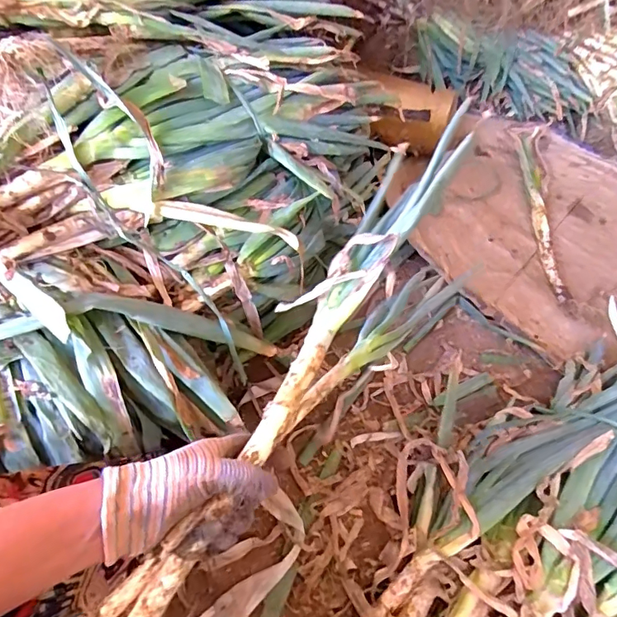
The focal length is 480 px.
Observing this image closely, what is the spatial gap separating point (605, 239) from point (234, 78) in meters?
1.024

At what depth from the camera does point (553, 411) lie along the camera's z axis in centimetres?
75.7

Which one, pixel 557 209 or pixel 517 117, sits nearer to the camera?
pixel 557 209

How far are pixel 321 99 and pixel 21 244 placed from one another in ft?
1.615

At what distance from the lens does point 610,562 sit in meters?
0.567

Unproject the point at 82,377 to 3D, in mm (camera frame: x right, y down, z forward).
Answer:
(-258, 79, 548)

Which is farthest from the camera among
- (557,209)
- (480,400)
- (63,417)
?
(557,209)

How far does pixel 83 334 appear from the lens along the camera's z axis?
0.567 m

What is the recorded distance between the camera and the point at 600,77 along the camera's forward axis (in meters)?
1.498

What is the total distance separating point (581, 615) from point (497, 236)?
0.822 metres

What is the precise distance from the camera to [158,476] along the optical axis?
1.163 ft

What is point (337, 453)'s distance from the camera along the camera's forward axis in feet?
2.543

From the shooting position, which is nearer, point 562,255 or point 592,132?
point 562,255

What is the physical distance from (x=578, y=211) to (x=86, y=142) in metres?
1.227

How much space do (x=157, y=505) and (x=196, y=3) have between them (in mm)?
743

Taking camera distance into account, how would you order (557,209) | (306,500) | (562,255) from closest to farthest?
(306,500) → (562,255) → (557,209)

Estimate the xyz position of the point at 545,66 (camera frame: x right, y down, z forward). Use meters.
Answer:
(0.741, -0.757, 1.496)

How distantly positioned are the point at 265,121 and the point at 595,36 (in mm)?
1422

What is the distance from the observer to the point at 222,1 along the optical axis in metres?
0.788

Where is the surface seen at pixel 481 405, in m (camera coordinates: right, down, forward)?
(0.316, 0.176, 0.868)

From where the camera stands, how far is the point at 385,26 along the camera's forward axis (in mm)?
1877

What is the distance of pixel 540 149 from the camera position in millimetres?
1486
